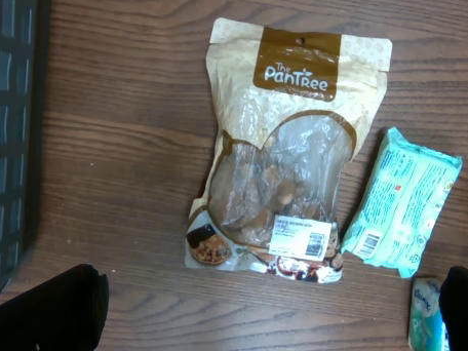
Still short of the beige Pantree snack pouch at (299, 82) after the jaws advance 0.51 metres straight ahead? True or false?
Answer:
False
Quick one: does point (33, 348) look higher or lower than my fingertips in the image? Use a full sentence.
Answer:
In the image, point (33, 348) appears lower than the fingertips.
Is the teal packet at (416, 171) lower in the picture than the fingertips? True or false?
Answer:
False.
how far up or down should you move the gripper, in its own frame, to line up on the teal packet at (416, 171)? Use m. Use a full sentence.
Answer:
The gripper's vertical error to the teal packet at (416, 171), expressed in its own frame, is 0.060 metres down.
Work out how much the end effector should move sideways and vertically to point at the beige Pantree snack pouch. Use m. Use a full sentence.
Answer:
To center the beige Pantree snack pouch on the tool axis, the gripper moves 0.030 metres right and 0.013 metres up.
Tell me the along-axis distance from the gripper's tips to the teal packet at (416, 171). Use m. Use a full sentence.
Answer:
For the fingertips to be even with the teal packet at (416, 171), the arm must advance 0.190 metres.
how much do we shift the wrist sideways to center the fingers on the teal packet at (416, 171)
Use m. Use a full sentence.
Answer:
Seen from the wrist camera, the teal packet at (416, 171) is offset from the fingertips by 0.135 metres right.
